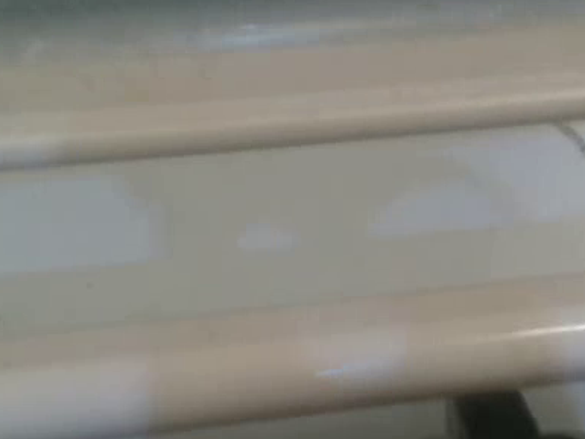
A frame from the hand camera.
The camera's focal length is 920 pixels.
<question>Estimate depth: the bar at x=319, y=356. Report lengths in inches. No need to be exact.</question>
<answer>6 inches.</answer>
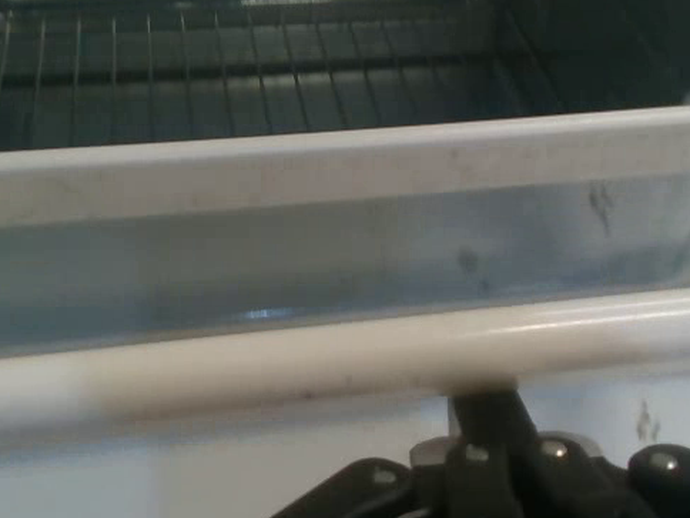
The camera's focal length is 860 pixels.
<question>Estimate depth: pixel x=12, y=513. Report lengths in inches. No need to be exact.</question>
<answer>16 inches.</answer>
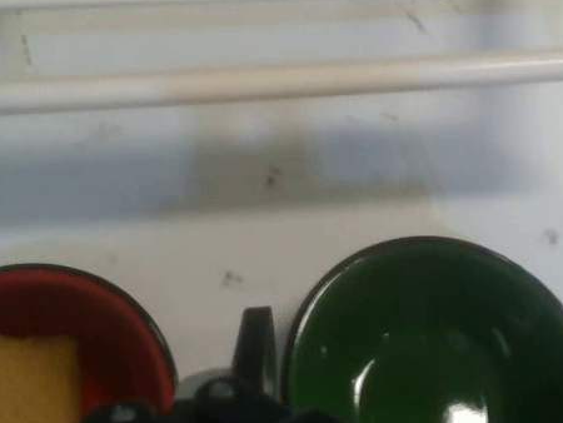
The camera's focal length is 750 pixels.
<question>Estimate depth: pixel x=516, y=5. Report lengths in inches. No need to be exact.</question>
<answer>21 inches.</answer>
